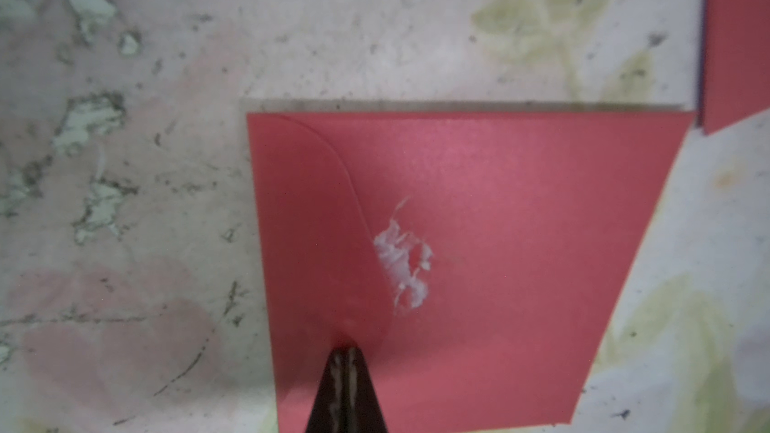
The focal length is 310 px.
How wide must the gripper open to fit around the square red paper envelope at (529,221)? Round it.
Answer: 11 cm
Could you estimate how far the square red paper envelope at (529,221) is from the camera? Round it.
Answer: 8 cm
